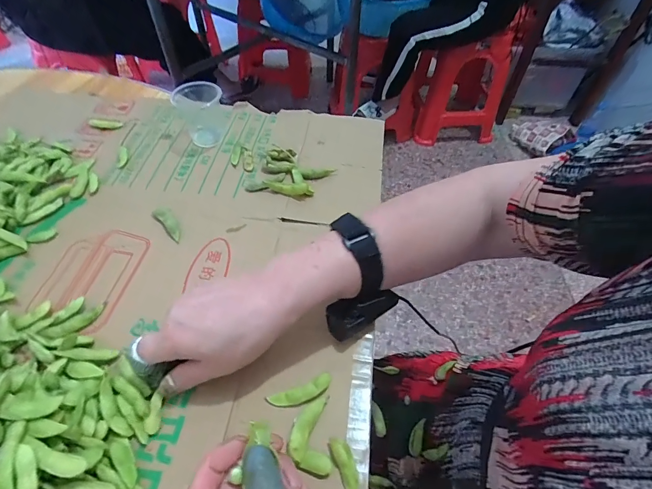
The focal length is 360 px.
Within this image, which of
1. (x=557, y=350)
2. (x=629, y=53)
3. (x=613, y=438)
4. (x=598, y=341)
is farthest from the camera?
(x=629, y=53)

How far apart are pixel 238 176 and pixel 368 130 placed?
0.678 ft

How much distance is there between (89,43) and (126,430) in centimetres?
146.4

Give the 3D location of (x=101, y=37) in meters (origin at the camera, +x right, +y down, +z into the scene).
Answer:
(-0.772, -0.714, 1.257)

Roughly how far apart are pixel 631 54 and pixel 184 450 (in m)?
2.035

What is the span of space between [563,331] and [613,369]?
41mm

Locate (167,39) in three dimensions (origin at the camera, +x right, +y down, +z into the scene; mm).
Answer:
(-551, -712, 1270)

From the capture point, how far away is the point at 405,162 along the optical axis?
1589 mm

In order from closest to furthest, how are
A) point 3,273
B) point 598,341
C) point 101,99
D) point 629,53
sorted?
point 598,341 → point 3,273 → point 101,99 → point 629,53

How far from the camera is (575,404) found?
0.774 ft

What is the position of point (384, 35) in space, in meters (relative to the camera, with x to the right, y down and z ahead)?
(0.229, -0.826, 1.441)

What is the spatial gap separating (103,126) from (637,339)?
2.121 ft

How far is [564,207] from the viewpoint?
0.259m

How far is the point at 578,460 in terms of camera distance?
0.751ft

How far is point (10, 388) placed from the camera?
254 mm

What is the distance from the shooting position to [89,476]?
0.262 m

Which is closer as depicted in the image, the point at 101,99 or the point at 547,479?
the point at 547,479

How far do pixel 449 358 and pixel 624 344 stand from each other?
0.330 m

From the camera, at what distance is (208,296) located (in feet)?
0.955

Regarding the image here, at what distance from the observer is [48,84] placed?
0.594 meters

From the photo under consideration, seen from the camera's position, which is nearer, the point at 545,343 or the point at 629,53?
the point at 545,343

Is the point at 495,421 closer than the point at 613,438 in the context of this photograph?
No

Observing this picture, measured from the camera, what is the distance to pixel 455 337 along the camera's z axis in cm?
110.7
